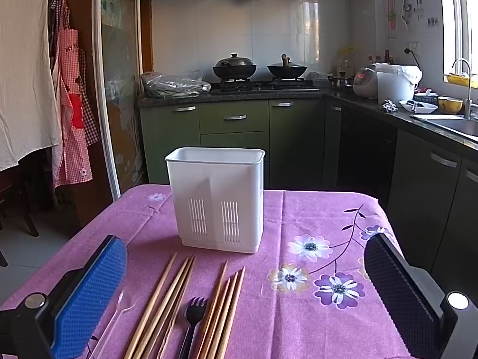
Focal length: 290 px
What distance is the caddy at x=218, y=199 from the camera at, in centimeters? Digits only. 42.9
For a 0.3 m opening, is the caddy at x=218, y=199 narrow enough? yes
